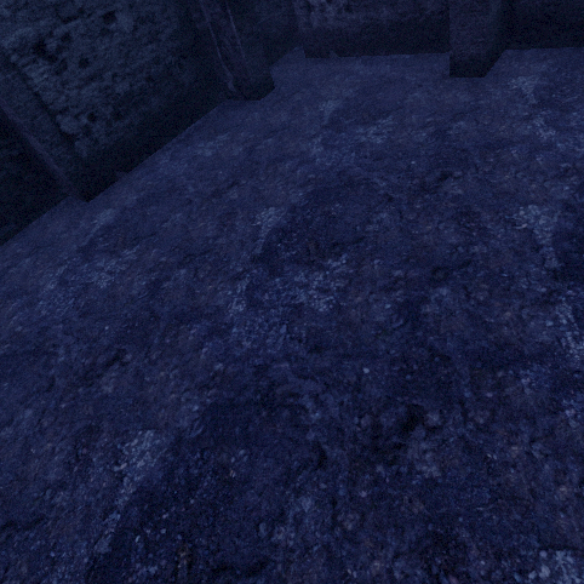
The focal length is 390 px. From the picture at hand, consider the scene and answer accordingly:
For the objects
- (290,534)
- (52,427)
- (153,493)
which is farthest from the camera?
(52,427)

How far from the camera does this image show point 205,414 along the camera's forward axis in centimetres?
381

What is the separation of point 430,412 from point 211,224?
4.04 meters

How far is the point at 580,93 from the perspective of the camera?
17.6ft

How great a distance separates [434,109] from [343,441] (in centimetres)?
552

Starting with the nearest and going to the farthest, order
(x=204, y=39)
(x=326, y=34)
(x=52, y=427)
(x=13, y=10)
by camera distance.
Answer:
(x=52, y=427) < (x=13, y=10) < (x=204, y=39) < (x=326, y=34)

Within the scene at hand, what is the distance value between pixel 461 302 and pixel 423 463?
1.56m

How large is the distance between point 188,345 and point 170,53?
6567mm

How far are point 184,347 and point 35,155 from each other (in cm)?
560

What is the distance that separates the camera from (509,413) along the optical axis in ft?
9.99

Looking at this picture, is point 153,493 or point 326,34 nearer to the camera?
point 153,493

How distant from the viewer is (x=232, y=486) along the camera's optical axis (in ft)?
10.9

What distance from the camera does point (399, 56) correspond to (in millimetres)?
7985

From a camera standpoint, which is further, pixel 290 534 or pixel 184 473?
pixel 184 473

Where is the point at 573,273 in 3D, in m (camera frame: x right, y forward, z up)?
(2.68, 3.63, 0.19)

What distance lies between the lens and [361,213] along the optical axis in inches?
198

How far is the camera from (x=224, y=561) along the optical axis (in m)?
3.00

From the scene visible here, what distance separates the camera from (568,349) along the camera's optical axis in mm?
3210

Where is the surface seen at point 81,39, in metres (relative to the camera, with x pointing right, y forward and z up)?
(-3.63, 6.46, 4.38)

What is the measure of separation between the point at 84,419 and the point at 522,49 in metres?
8.95

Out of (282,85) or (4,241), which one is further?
(282,85)

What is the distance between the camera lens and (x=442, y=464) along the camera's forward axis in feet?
9.74

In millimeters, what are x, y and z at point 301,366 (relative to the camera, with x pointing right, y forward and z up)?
(93, 3838, -709)
